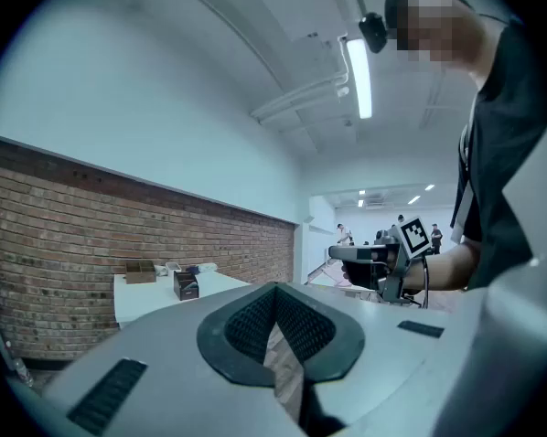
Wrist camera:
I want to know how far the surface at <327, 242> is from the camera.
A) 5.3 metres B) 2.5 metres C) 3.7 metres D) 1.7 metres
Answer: A)
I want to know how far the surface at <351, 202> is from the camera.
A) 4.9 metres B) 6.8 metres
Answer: A)
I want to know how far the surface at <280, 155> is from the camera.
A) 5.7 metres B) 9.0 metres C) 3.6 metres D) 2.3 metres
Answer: D)
